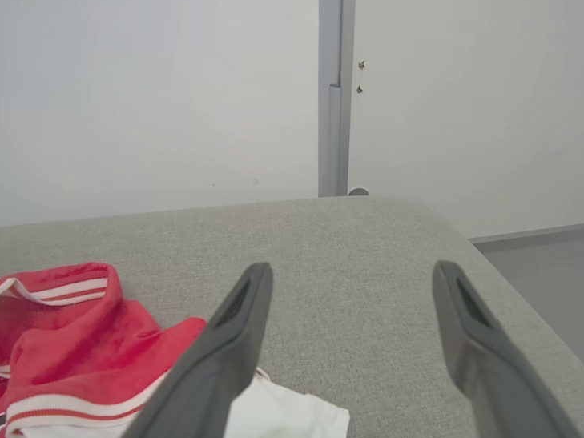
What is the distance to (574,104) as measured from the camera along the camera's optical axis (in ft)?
2.289

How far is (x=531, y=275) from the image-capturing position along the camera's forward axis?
2.837 feet

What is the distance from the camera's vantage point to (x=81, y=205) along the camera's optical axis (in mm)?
587

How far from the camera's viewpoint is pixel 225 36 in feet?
1.674

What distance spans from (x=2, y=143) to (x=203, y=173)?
24.3 cm

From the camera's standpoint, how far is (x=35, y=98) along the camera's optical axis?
1.662 ft

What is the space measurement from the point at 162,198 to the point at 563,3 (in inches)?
28.50

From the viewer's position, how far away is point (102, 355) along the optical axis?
24.4cm

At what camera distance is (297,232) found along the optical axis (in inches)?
15.93

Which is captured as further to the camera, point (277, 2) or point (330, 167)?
point (330, 167)

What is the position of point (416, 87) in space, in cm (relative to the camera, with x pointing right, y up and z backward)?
(20.5, 21.9, -63.1)

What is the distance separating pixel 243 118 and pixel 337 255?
0.286m

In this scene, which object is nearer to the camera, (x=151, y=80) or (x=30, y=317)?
(x=30, y=317)

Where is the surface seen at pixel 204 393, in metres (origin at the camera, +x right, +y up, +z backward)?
(-0.016, -0.033, -0.077)

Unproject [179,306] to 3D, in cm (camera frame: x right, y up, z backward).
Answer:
(-8.5, -6.6, -31.5)

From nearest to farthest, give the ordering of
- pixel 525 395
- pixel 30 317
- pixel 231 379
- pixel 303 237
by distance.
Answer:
pixel 525 395
pixel 231 379
pixel 30 317
pixel 303 237

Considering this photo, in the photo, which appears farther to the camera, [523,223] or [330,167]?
[523,223]

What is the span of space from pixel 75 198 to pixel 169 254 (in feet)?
0.935

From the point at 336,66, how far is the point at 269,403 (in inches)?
20.02

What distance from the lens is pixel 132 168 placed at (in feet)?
1.882

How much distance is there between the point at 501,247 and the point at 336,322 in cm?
81.3

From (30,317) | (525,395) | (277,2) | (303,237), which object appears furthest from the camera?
(277,2)

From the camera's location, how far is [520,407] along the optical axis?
6.3cm
